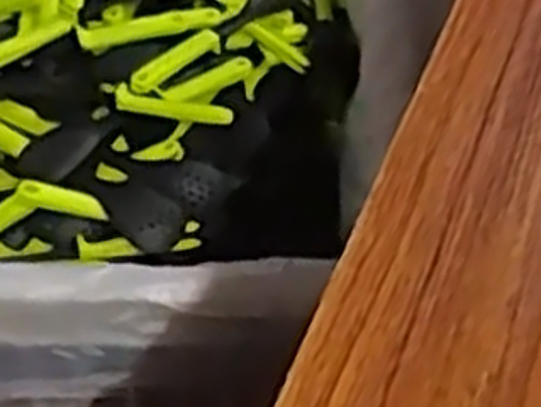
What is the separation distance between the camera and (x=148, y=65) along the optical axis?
0.796m

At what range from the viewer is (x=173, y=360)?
2.253 ft

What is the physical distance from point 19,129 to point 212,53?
0.144 m

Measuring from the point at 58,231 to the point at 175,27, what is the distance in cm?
17.5

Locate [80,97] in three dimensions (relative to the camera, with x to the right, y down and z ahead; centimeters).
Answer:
(-12.9, -7.2, 81.5)

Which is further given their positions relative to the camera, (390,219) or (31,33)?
(31,33)

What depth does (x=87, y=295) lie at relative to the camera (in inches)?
25.28

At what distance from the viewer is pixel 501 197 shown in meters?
0.421

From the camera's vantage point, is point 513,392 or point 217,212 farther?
point 217,212

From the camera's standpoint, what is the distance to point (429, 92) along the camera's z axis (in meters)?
0.460

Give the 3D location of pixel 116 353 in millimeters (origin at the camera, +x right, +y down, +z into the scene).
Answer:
(-88, 86, 676)

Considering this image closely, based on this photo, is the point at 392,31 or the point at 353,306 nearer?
the point at 353,306

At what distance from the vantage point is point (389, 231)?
0.411 m

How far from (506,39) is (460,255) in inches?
4.78

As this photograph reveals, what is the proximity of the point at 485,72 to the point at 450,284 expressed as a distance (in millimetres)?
113

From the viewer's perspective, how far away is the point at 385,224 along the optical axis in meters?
0.412

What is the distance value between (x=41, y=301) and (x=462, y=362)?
0.328 metres

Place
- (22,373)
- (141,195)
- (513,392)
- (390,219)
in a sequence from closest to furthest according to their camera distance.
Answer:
(513,392) < (390,219) < (22,373) < (141,195)

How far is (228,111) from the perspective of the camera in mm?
774

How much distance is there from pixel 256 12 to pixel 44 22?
6.25 inches

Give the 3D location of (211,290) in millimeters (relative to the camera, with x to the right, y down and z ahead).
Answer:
(-32, 47, 640)

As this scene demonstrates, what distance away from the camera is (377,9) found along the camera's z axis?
801 millimetres

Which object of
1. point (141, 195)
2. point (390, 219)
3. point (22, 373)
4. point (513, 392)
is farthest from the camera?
point (141, 195)
